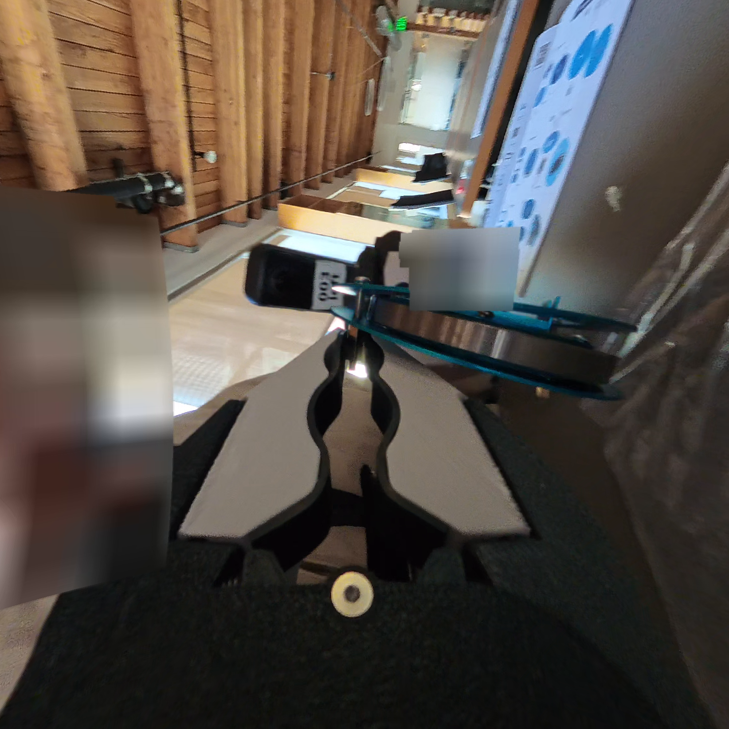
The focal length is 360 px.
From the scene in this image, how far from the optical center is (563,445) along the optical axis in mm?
218

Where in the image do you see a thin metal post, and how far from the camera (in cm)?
[359, 309], 12.3 cm

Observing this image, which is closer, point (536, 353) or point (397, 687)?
point (397, 687)

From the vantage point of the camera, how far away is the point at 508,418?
0.319 metres

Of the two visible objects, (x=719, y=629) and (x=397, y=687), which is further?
(x=719, y=629)

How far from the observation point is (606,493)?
0.562 feet

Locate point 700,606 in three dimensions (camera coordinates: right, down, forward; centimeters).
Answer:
(10.7, 7.8, 11.6)

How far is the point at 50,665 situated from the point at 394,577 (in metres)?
0.231

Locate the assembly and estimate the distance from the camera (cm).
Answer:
(484, 349), 10.6 cm

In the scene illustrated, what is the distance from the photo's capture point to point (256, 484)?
0.071 meters

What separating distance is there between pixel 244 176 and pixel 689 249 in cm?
494.6

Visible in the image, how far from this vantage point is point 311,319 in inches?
135.20

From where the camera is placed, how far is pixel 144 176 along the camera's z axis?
9.359 ft

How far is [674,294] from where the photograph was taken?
0.520ft

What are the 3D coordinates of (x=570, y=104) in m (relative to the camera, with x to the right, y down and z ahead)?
(0.191, -0.241, 0.340)

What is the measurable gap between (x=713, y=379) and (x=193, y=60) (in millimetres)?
4808

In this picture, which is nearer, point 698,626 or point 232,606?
point 232,606

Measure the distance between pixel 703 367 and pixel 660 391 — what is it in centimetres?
2.0

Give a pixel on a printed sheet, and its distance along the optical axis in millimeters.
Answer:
[576, 102], 326 millimeters

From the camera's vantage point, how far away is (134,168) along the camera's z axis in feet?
10.354
